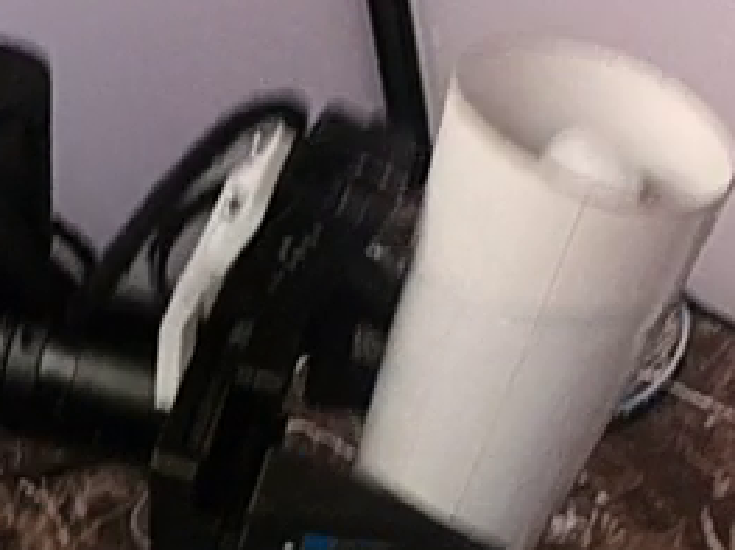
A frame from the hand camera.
the point at 549,263 observed depth = 0.196 m
the point at 124,185-the point at 540,180 closer to camera = The point at 540,180
estimated depth of the point at 88,32 = 0.749 m
camera range to the point at 619,339 = 0.211 m
foreground pick, the point at 364,478 vs the point at 683,68 = The point at 364,478
real distance the point at 540,180 to the point at 124,185 = 0.682 m
